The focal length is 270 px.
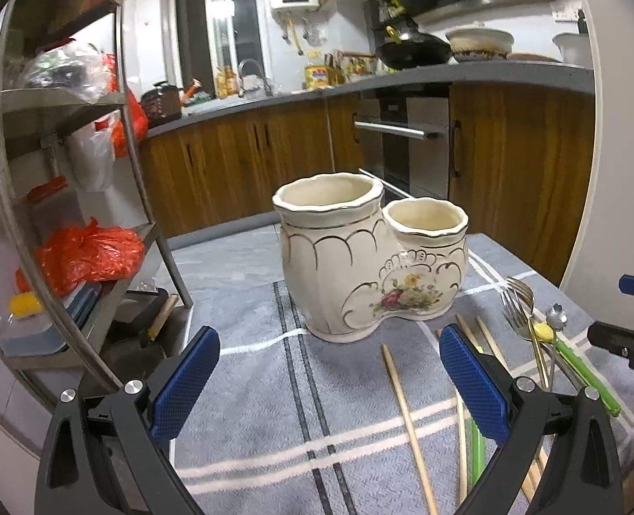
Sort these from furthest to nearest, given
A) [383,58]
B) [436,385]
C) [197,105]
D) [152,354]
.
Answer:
[197,105] > [383,58] > [152,354] > [436,385]

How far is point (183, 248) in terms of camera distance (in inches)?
63.85

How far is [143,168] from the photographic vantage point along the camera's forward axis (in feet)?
4.290

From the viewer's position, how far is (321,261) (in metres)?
0.187

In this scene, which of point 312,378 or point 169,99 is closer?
point 312,378

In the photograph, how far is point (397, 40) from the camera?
2.537ft

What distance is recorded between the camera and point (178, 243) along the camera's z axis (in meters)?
1.598

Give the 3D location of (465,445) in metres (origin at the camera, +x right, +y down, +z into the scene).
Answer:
(0.101, 0.131, 0.134)

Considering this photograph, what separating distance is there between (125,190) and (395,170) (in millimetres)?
1359

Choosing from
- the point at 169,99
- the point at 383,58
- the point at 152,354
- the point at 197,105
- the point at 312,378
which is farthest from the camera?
the point at 197,105

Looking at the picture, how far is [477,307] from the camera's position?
246mm

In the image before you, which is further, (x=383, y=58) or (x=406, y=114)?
(x=383, y=58)

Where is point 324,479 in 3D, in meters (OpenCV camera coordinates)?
(0.003, 0.146, 0.135)

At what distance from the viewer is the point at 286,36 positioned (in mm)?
1546

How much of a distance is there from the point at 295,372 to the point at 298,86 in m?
2.075

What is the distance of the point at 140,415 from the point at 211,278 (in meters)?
1.334

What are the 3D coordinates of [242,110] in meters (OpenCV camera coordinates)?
(-0.425, -0.816, 1.326)

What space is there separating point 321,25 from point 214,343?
230.6 centimetres

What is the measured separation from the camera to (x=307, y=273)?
195 millimetres

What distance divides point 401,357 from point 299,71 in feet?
6.957

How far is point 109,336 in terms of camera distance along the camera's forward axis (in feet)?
2.118

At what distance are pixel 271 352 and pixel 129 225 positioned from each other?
1.359 meters
